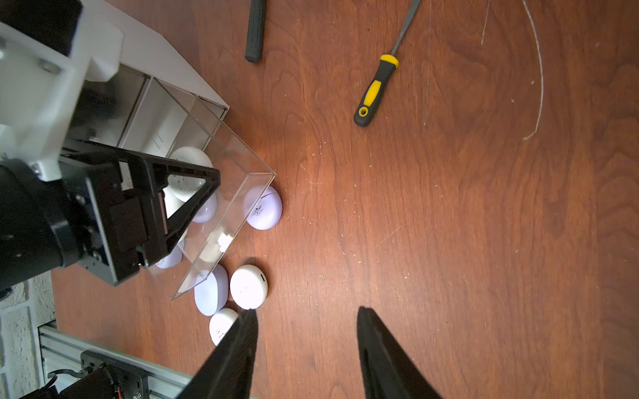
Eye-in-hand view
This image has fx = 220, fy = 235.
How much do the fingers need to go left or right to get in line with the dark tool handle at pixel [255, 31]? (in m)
Roughly 0.063 m to the left.
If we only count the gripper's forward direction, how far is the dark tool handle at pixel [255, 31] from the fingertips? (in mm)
Estimated 241 mm.
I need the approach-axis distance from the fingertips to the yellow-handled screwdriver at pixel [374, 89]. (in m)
The yellow-handled screwdriver at pixel [374, 89] is 0.160 m ahead.
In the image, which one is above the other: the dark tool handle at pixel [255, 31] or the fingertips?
In the image, the dark tool handle at pixel [255, 31] is above the fingertips.
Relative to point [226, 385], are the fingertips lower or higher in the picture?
The fingertips are higher in the picture.
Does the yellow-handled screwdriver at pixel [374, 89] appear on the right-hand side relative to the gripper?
yes
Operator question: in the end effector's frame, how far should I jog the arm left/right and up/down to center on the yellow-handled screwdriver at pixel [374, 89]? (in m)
In the gripper frame, pointing the fingers straight at the yellow-handled screwdriver at pixel [374, 89] calls for a shift of 0.057 m to the right and 0.078 m up.
